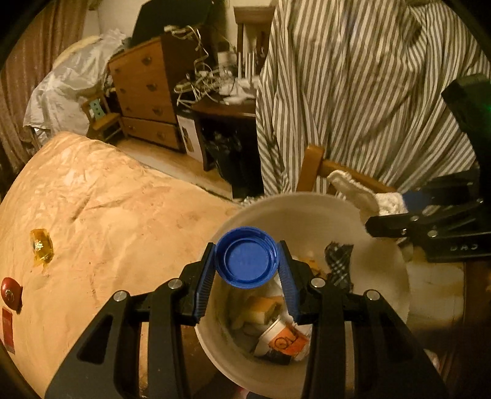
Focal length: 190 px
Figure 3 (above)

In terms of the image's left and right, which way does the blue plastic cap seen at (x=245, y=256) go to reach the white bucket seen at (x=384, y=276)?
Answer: right
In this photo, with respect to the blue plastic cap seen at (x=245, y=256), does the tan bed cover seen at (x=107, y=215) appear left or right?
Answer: left
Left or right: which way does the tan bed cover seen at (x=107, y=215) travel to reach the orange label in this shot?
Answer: right
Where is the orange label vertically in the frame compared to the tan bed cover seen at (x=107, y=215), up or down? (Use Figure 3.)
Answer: down
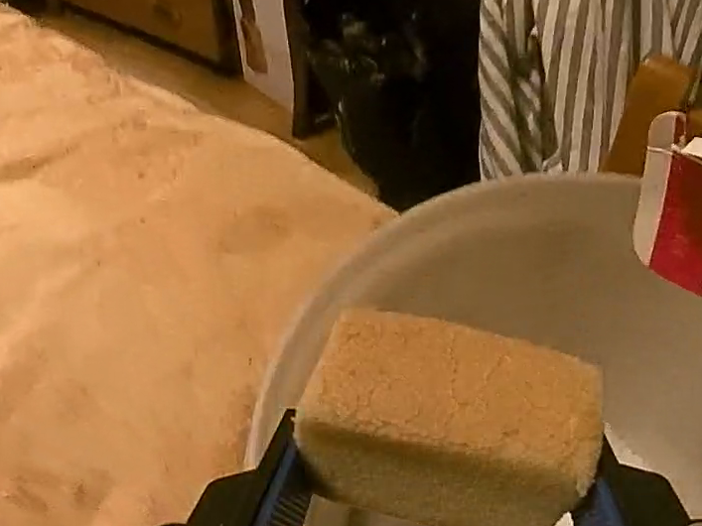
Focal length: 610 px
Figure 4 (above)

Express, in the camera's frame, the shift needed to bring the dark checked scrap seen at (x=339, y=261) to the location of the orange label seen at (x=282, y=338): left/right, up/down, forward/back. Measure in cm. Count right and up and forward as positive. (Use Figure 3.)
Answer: (-9.4, -12.4, -2.8)
